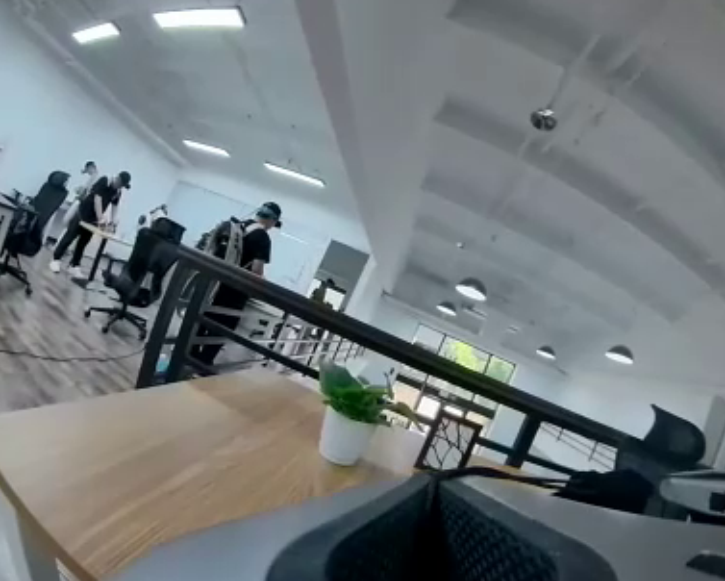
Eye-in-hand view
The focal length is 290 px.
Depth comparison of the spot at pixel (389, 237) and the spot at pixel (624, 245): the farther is the spot at pixel (389, 237).
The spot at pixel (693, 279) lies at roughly 2.54 meters from the camera.
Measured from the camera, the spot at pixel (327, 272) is 5.45 meters away.
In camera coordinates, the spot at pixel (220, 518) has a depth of 0.25 meters.
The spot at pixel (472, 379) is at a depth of 0.93 meters.
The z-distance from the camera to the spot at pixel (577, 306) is 4.52 meters.
